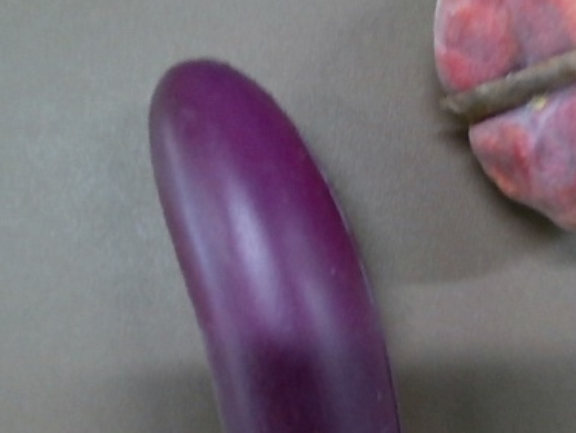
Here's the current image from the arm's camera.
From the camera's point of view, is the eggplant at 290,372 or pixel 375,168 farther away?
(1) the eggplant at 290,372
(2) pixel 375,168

(2) pixel 375,168

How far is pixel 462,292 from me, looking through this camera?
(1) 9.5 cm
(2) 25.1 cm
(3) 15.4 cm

(3) 15.4 cm

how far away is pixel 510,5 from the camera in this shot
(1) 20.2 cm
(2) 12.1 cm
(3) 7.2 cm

(2) 12.1 cm

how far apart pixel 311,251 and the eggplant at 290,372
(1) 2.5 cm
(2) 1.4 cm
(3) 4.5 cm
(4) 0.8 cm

(1) 2.5 cm

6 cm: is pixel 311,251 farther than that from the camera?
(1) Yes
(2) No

(1) Yes

